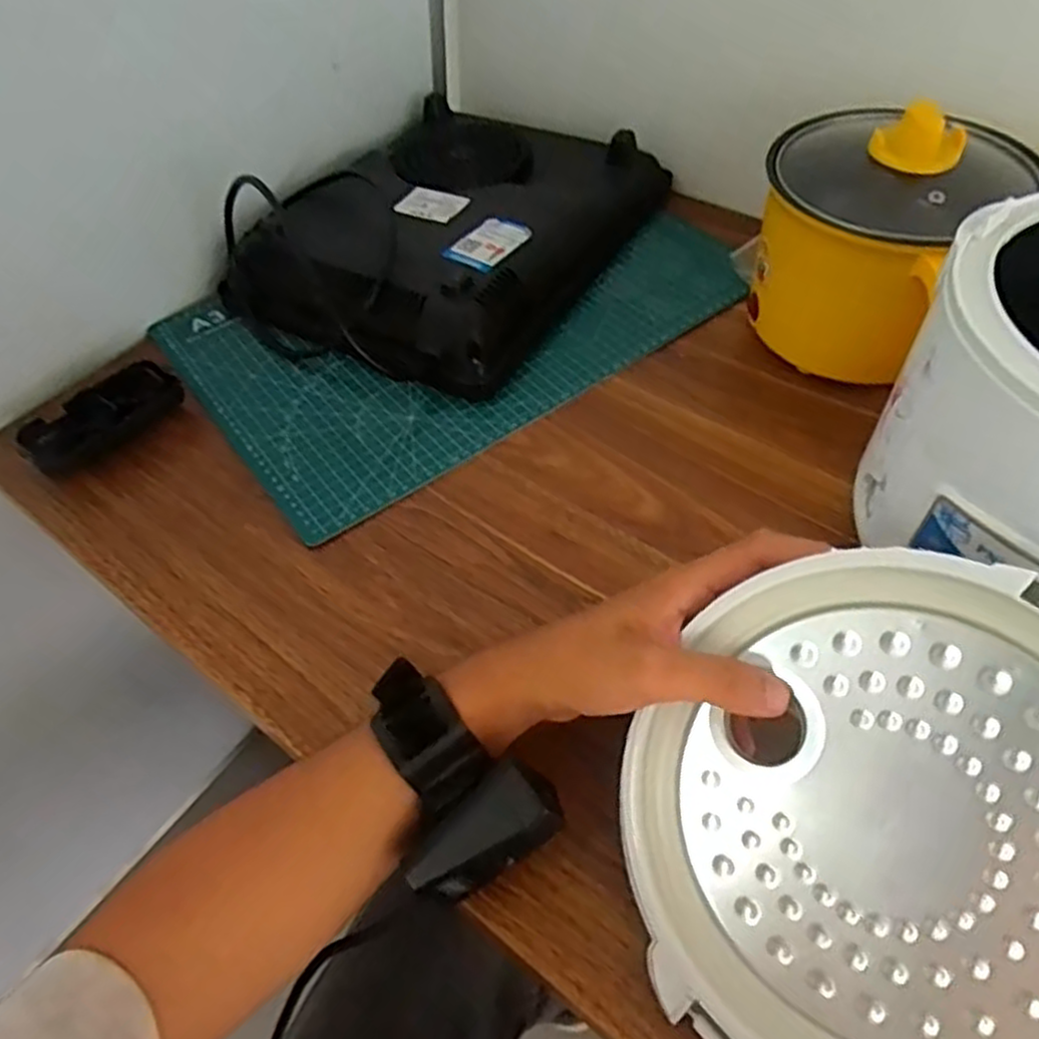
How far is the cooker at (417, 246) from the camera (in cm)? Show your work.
Edge pixels: (223, 204), (665, 201)
Actual size ≈ 37.5 cm
Size in the image = √((665 - 223)² + (204 - 201)²) = 442 px
Focal length ≈ 750 px
Distance = focal length × actual size / size in the image = 750 × 37.5 / 442 = 63.6 cm
